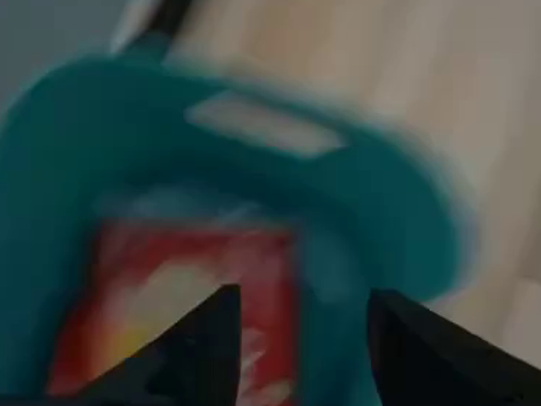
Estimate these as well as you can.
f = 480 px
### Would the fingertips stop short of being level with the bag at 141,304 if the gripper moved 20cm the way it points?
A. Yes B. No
B

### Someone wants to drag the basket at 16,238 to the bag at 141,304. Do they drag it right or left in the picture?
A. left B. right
B

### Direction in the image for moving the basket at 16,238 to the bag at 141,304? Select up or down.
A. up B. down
B

